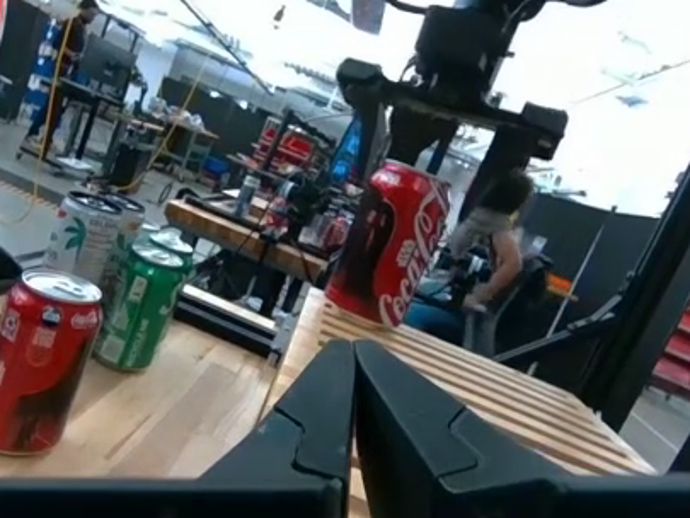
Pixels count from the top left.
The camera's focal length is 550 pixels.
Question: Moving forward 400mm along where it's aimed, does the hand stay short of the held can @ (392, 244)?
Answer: Nope

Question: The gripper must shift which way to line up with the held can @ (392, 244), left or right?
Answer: Right

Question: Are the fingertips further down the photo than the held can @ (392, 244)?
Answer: Yep

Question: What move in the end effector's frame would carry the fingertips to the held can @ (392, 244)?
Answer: Right 55mm, down 69mm, forward 306mm

